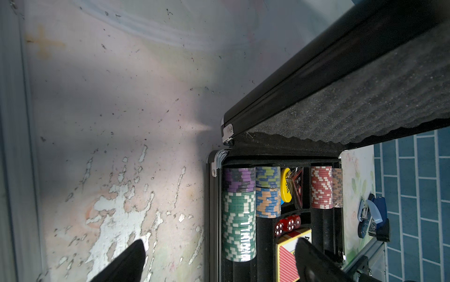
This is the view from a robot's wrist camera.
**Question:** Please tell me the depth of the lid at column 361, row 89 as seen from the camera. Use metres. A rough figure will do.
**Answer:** Somewhere near 0.10 m.

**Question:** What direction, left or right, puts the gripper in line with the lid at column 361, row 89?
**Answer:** It's right for the lid at column 361, row 89.

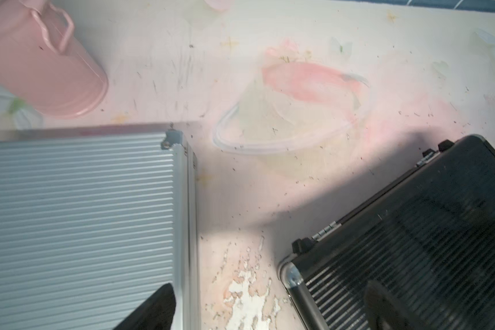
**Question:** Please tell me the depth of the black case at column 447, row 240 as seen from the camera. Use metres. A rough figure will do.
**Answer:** Somewhere near 0.20 m.

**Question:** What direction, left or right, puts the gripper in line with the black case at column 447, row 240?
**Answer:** It's right for the black case at column 447, row 240.

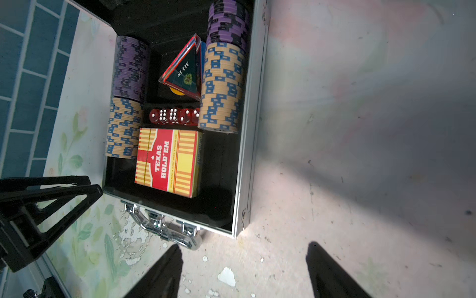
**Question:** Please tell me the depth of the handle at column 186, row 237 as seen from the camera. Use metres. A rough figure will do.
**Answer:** Somewhere near 0.20 m.

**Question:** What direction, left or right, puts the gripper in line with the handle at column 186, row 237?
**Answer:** It's left for the handle at column 186, row 237.

